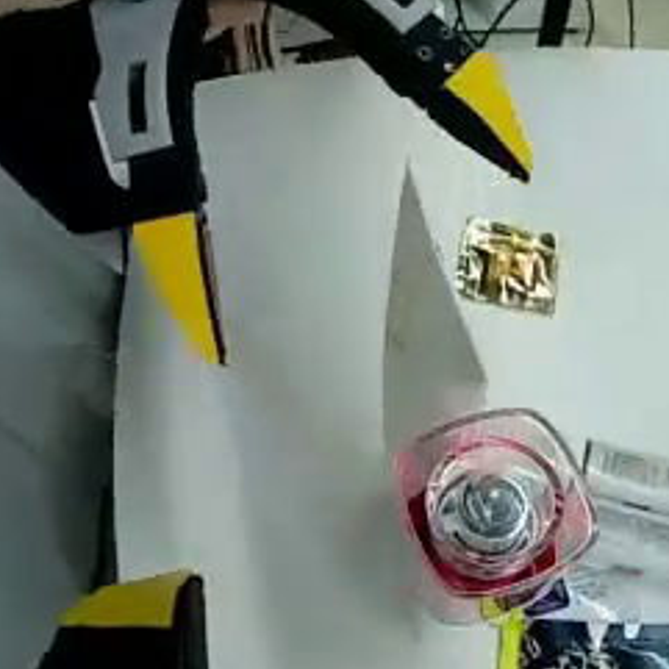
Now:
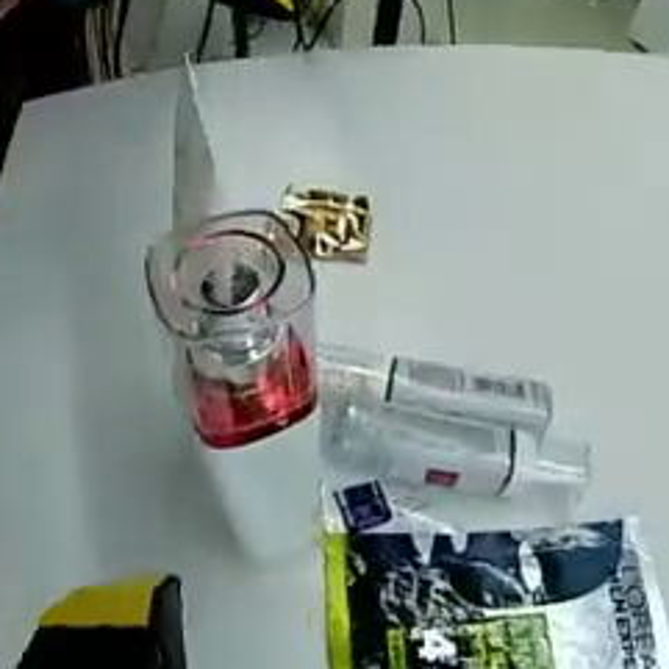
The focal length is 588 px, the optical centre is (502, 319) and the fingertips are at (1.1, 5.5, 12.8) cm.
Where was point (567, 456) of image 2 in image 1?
out of view
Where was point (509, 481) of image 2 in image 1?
out of view
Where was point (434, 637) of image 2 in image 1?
out of view
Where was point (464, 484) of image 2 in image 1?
[646, 578]
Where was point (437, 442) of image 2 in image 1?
[627, 538]
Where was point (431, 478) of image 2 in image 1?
[615, 571]
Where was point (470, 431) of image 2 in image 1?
[660, 528]
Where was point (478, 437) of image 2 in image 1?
[667, 534]
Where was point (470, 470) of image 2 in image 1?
[654, 567]
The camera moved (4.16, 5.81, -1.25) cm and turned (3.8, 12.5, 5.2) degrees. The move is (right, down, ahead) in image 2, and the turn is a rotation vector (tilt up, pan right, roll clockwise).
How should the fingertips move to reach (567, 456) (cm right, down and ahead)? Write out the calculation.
In image 1: out of view, so can't triangulate
Estimated depth ≈ 28.2 cm
Right of the camera ≈ 3.2 cm
Down from the camera ≈ 6.7 cm
From the fingertips = (right, down, depth) − fingertips = (3.2, 6.7, 28.2) − (1.1, 5.5, 12.8) = (2.1, 1.2, 15.4) cm
Would closing now pinch that exact spot? no
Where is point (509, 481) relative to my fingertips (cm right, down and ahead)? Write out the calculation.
In image 1: out of view, so can't triangulate
Estimated depth ≈ 26.7 cm
Right of the camera = (x − centre x) × depth / focal length = (509 − 502) × 26.7 / 588 = 0.3 cm
Down from the camera = (y − centre y) × depth / focal length = (481 − 319) × 26.7 / 588 = 7.4 cm
From the fingertips = (right, down, depth) − fingertips = (0.3, 7.4, 26.7) − (1.1, 5.5, 12.8) = (-0.8, 1.9, 13.9) cm
Would closing now pinch that exact spot? no
